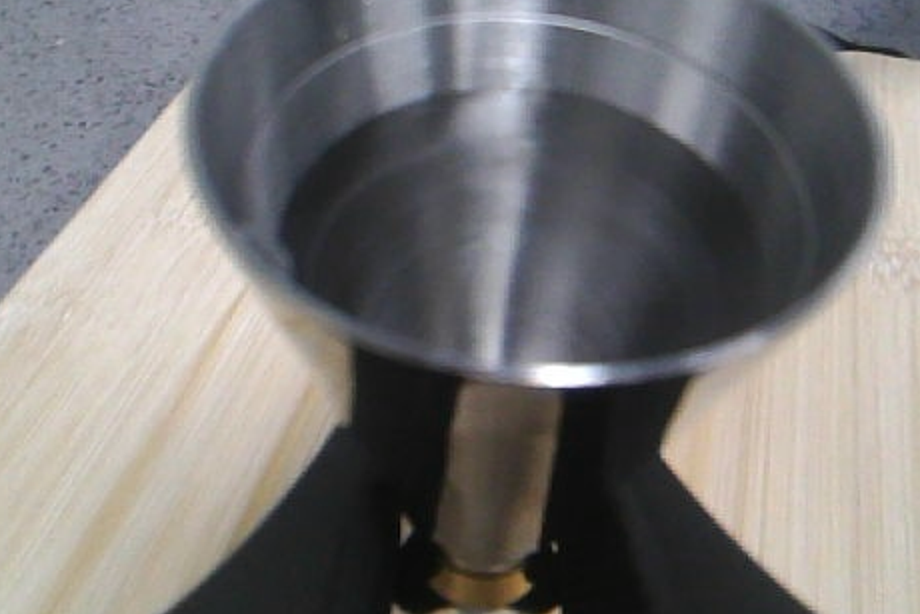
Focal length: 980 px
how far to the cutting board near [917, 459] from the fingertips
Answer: 4.3in
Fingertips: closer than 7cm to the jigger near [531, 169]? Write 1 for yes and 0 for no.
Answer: 1
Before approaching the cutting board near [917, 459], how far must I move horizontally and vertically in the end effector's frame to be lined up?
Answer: 3.2in to the right, 1.7in down
